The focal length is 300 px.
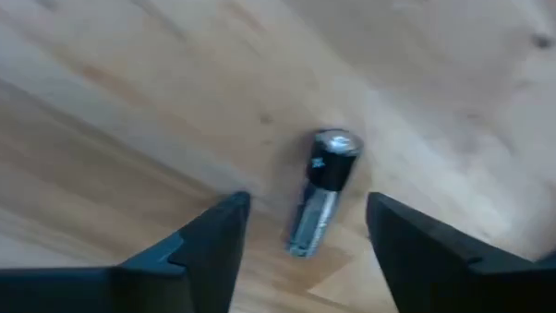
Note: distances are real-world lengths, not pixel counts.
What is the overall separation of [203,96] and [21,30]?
4.1cm

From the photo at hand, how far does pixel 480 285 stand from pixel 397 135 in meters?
0.049

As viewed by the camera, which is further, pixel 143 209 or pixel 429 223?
pixel 143 209

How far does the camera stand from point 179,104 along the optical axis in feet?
0.260

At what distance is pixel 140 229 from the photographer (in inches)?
4.22

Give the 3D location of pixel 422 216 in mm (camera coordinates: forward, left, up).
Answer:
(83, -40, -17)

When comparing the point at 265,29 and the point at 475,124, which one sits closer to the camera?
the point at 265,29

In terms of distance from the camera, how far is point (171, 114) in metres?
0.081

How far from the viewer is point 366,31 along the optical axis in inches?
2.84

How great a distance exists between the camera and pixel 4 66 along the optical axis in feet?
0.228

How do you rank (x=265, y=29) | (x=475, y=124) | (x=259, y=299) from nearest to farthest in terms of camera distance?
1. (x=265, y=29)
2. (x=475, y=124)
3. (x=259, y=299)

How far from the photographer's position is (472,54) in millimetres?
78

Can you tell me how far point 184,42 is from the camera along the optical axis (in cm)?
7.0

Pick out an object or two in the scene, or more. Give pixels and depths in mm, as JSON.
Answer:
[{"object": "silvery battery", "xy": [321, 192], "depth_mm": 95}]

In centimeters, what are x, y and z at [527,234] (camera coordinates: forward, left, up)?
(13.3, -11.3, -3.5)

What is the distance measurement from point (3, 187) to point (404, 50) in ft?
0.400

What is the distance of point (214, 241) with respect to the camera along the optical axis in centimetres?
7.1

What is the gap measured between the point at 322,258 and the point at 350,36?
9.3cm
